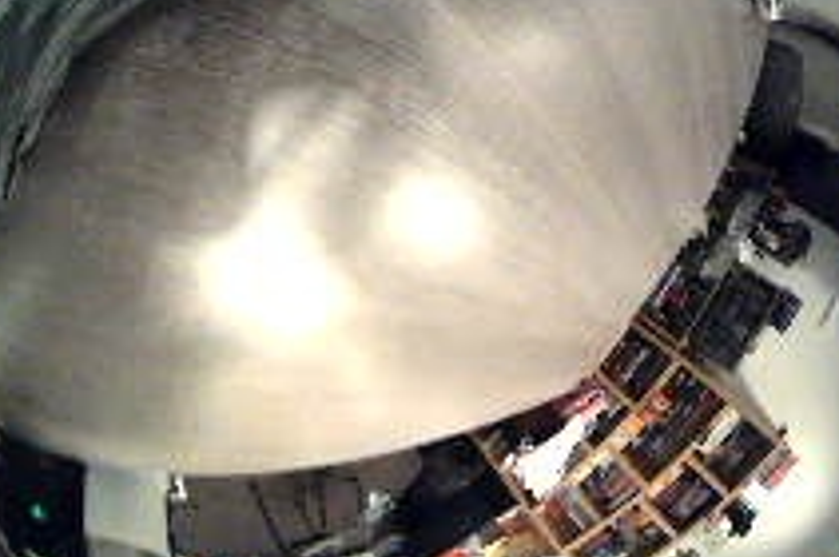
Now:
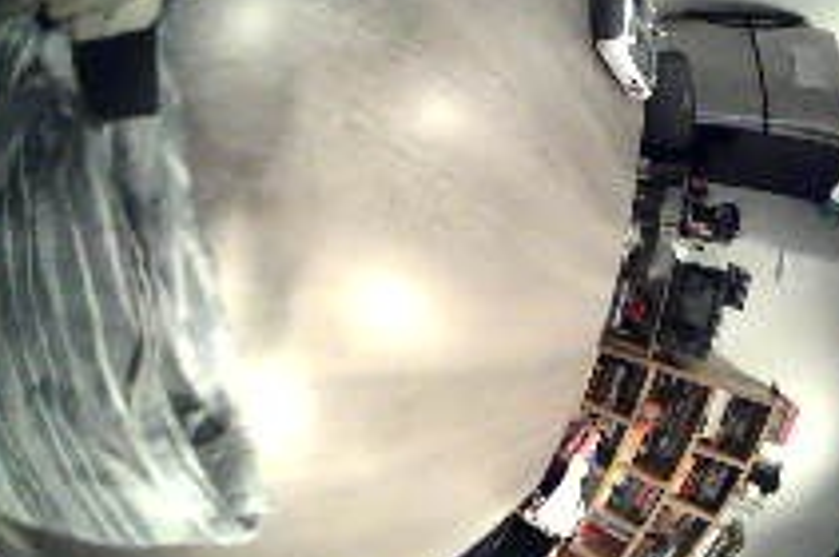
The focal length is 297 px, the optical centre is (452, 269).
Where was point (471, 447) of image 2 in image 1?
[576, 209]
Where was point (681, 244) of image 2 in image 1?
[746, 247]
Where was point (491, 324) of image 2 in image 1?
[644, 45]
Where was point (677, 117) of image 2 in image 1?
[782, 109]
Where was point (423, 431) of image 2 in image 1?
[556, 95]
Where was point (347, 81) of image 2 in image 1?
out of view
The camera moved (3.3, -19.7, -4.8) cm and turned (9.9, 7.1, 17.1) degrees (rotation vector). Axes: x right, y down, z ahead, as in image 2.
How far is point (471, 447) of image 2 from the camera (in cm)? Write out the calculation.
Same point in image 1: (576, 209)
Lens distortion: too large to triangulate
Depth by eye ≈ 26.0 cm
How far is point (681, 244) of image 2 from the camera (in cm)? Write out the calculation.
Same point in image 1: (746, 247)
Lens distortion: too large to triangulate
Depth by eye ≈ 145.2 cm
